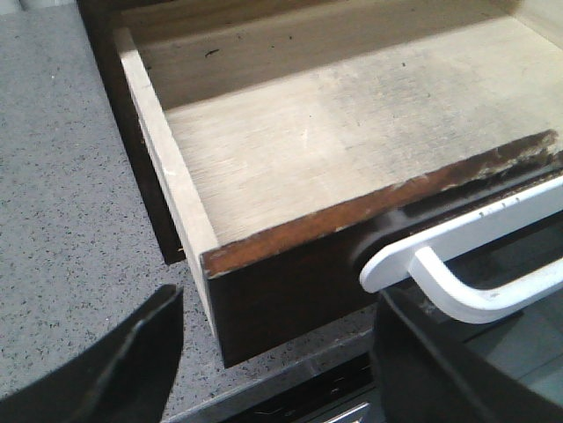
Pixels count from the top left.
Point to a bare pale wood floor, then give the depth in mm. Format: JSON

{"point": [353, 131], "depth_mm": 276}

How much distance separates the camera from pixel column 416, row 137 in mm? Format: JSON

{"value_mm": 273}

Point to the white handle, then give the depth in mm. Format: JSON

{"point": [481, 302], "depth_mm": 148}

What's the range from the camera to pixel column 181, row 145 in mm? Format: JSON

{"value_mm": 265}

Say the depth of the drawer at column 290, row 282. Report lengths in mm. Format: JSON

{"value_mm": 147}

